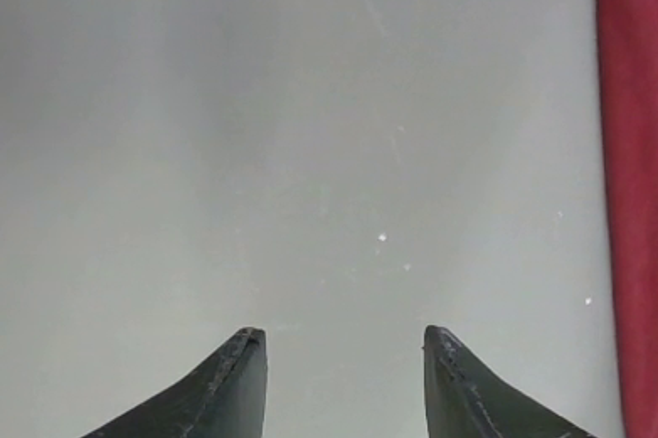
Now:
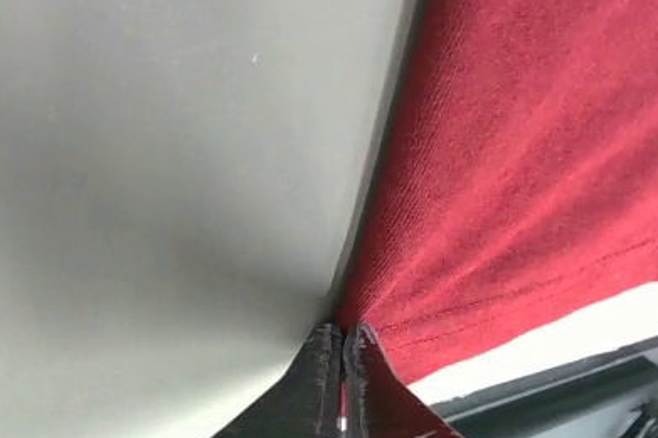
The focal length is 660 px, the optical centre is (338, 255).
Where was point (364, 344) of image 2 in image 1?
on the gripper
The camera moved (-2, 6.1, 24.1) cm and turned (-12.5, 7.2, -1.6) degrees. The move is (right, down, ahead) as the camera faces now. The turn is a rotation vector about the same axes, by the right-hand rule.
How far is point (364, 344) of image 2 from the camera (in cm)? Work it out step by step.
Match in image 1: it moves with the camera, so can't triangulate
Depth ≈ 12.8 cm
